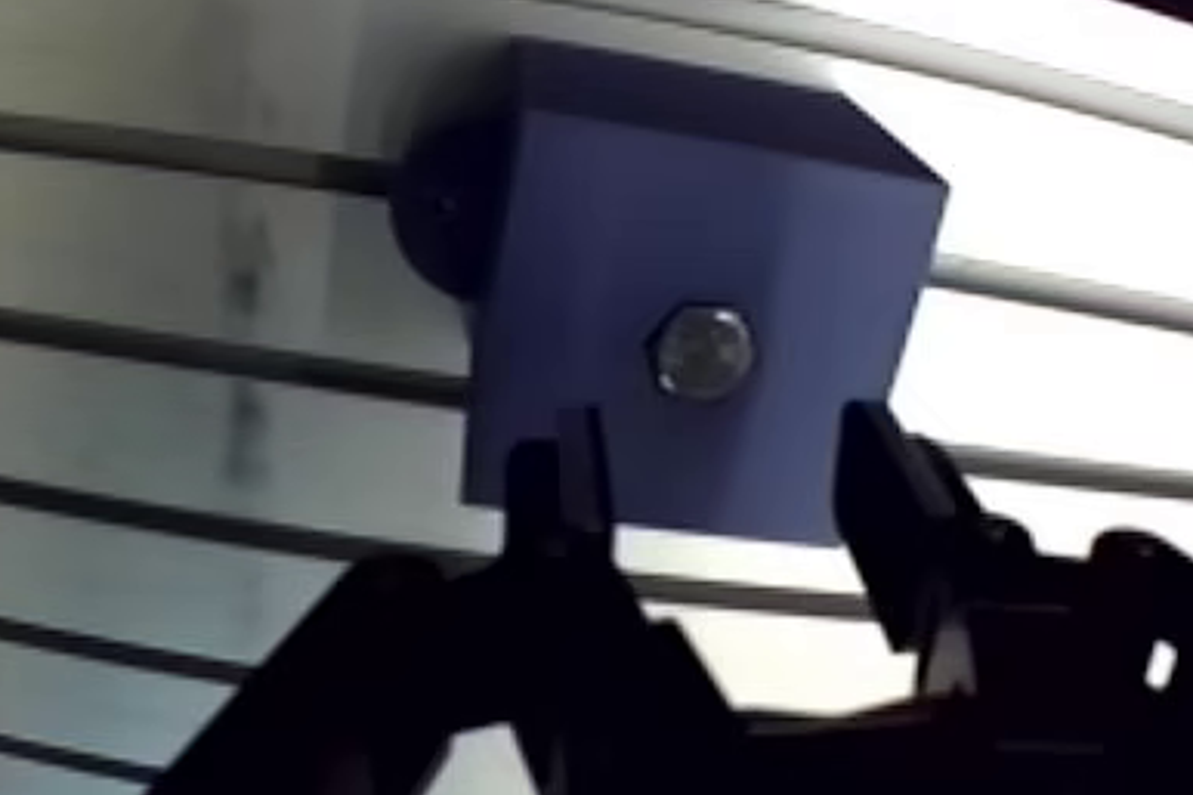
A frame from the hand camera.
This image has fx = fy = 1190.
Can you tell how far the dark blue block at pixel (x=715, y=190) is from the camera? Give it in millimetres. -> 193
Find the depth of the bolt at pixel (x=700, y=338). Give it in millimetres. -> 202
I need the width of the bolt at pixel (x=700, y=338). Give it in millimetres. -> 18
